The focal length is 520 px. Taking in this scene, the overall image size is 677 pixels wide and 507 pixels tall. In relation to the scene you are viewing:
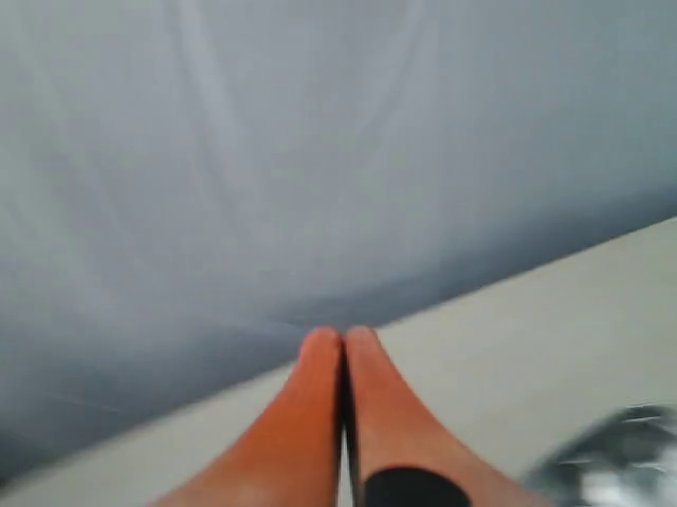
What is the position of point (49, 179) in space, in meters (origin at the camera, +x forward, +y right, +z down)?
(0.499, -0.273, -0.049)

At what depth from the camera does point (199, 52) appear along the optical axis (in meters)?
0.490

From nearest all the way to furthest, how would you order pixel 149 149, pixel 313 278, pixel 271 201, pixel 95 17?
pixel 95 17 < pixel 149 149 < pixel 271 201 < pixel 313 278

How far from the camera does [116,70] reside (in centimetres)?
47.2

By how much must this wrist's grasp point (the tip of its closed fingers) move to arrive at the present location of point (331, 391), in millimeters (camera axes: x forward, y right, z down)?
(-31, -3, -4)

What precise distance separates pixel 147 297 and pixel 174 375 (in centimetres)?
13.0

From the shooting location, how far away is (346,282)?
70.3 centimetres

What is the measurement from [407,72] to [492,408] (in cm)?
37.2

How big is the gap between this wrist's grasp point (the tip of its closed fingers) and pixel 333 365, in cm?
2.4

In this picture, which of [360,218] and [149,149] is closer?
[149,149]

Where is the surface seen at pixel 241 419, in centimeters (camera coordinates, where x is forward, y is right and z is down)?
(54.5, -9.9, 19.8)

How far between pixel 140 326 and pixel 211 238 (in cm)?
14.0

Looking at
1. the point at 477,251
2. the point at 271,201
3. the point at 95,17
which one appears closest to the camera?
the point at 95,17

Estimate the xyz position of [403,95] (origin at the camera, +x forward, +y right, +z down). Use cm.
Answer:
(59.6, 7.7, -15.4)

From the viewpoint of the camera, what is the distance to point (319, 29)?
52.3cm

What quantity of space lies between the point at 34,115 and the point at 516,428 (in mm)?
539

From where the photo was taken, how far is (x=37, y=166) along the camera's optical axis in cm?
49.0

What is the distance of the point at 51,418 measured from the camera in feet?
2.095

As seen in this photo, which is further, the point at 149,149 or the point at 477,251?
the point at 477,251

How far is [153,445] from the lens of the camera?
527 millimetres

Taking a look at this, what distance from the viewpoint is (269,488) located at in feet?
0.200

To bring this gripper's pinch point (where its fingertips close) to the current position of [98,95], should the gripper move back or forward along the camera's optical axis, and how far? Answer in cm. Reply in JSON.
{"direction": "forward", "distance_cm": 35.8}

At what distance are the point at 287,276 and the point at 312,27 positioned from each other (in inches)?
11.74

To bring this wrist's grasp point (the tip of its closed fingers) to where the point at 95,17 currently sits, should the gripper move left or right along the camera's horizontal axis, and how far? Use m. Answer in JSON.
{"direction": "left", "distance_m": 0.206}

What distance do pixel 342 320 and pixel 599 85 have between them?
47.0cm

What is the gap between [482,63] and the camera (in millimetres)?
615
